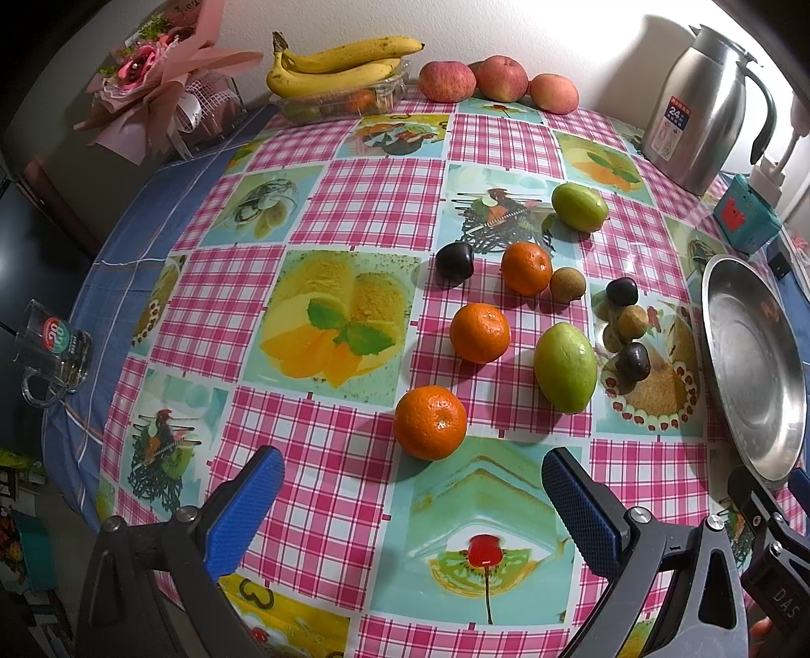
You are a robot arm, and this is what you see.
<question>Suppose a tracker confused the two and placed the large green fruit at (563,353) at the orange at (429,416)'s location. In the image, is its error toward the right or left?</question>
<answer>Left.</answer>
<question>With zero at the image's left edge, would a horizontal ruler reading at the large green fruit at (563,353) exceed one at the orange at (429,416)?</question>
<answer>Yes.</answer>
